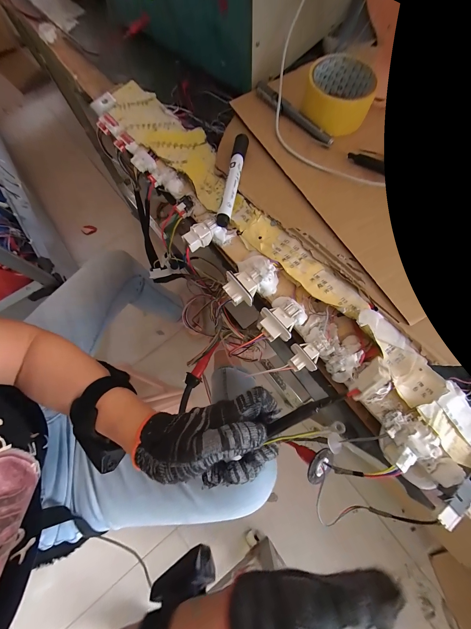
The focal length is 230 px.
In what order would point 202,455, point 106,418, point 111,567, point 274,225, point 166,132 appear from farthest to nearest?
point 111,567
point 166,132
point 274,225
point 106,418
point 202,455

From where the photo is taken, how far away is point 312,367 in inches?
9.14

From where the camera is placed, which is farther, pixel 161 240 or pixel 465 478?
pixel 161 240

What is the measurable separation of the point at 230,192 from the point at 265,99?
0.592 feet

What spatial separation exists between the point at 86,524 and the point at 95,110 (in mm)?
662

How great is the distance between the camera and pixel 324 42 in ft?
1.314

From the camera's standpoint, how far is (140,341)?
3.410ft

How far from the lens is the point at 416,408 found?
0.735 ft

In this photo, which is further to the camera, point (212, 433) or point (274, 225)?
point (274, 225)

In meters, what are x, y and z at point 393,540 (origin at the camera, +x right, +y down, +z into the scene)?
(0.576, 0.822, 0.849)

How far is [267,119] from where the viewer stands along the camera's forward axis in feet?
1.071

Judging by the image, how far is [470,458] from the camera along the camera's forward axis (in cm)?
21.9

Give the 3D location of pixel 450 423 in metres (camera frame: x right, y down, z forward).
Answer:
(0.208, 0.105, 0.225)

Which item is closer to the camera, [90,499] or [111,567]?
[90,499]

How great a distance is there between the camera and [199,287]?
1.877ft

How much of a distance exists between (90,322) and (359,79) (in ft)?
2.206

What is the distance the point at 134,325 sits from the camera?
1018mm

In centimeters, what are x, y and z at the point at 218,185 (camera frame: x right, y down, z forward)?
(-2.2, -16.6, 30.2)

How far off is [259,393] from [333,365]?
8.0cm

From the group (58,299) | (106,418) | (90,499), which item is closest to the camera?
(106,418)

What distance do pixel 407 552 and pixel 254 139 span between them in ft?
4.395

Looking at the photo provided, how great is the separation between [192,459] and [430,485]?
0.237 meters

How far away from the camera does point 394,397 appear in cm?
23.4
